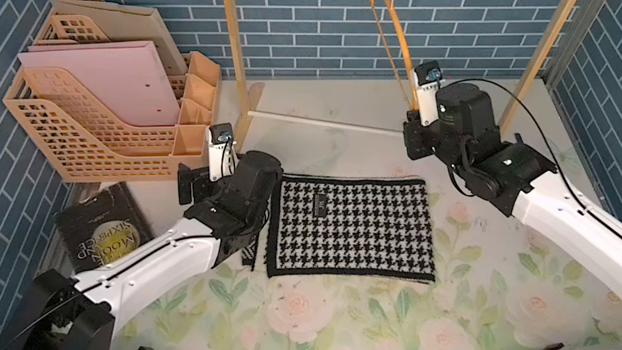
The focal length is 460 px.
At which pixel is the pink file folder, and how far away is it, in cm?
(126, 83), 92.9 cm
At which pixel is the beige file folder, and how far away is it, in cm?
(123, 23), 96.6 cm
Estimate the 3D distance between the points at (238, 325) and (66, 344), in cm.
46.0
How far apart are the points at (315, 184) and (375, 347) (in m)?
0.336
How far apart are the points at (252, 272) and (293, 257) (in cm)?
8.6
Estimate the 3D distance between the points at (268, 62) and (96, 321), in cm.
88.3
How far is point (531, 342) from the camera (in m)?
0.827
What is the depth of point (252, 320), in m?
0.842
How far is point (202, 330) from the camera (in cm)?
83.4
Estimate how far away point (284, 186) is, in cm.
99.6
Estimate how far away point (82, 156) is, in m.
0.959
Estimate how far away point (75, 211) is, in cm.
96.8
